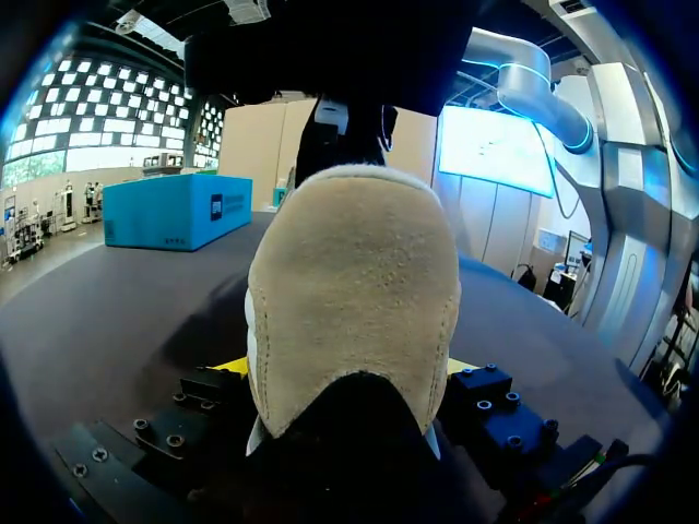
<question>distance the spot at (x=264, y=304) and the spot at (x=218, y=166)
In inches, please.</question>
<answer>115.6in</answer>
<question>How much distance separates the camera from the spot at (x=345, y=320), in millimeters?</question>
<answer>68mm</answer>
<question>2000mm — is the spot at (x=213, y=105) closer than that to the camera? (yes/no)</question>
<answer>no</answer>
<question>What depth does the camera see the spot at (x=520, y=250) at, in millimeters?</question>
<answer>2157mm</answer>
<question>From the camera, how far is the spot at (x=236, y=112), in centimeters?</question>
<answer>205.7cm</answer>
